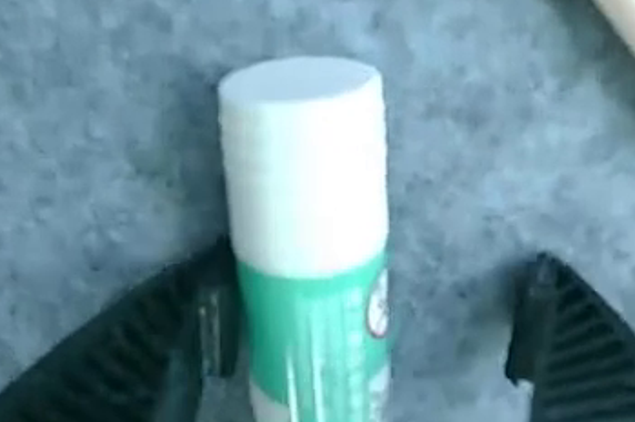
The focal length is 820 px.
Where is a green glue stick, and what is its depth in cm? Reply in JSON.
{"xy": [304, 148], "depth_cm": 9.3}
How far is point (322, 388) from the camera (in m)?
0.103
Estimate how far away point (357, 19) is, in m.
0.103
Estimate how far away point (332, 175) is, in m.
0.094
